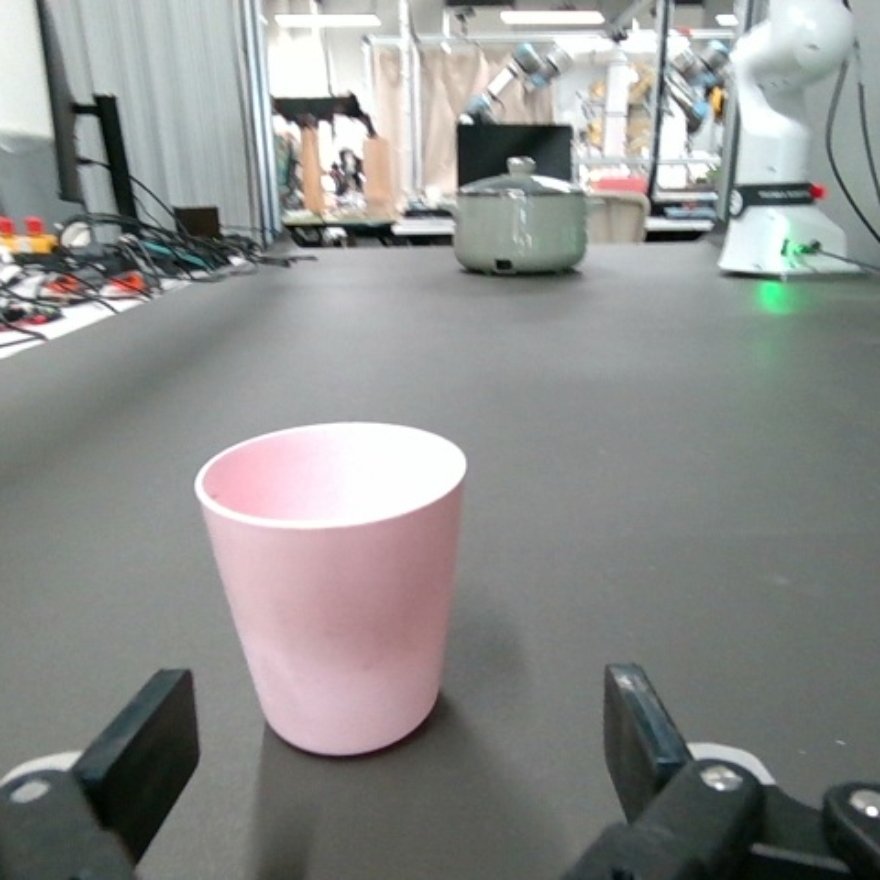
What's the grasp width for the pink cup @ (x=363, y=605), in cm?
Approximately 6.4 centimetres.

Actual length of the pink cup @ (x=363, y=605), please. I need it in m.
Approximately 0.099 metres.

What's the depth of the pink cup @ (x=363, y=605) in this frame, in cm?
Approximately 18.0 centimetres.

